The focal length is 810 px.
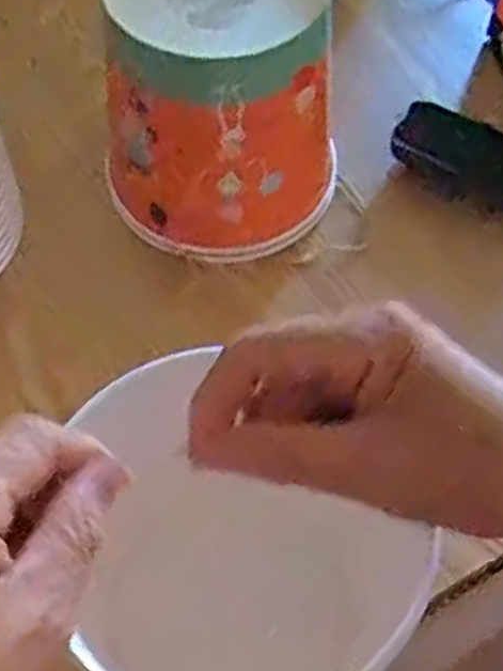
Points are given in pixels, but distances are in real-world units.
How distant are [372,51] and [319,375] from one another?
51.2cm

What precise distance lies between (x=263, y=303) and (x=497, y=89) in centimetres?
26.6

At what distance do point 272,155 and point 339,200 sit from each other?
9.8 centimetres

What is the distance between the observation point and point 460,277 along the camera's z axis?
0.580 meters

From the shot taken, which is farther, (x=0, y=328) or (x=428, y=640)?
(x=0, y=328)

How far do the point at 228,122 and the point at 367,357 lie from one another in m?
0.278

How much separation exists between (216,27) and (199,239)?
12.8cm

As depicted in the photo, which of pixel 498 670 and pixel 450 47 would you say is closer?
pixel 498 670

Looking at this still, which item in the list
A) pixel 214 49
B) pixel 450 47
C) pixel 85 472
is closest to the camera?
pixel 85 472

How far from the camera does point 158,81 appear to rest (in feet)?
1.599

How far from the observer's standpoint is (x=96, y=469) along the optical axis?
25.8 centimetres

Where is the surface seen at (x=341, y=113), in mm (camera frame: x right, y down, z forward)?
(72, -174, 690)

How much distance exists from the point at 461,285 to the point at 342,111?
0.197 meters

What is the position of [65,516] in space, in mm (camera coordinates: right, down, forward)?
(-57, 55, 240)

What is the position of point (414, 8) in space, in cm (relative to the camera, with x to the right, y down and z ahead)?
(13.7, -27.1, 74.1)

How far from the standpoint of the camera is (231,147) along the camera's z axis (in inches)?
19.91

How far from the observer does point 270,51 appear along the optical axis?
0.478 m

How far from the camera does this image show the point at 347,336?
9.98 inches

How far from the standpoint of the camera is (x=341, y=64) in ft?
2.279

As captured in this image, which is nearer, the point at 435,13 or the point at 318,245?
the point at 318,245

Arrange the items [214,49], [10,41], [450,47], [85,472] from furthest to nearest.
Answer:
[10,41] > [450,47] > [214,49] > [85,472]

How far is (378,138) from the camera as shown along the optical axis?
687 mm

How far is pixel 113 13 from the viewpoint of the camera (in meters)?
0.483
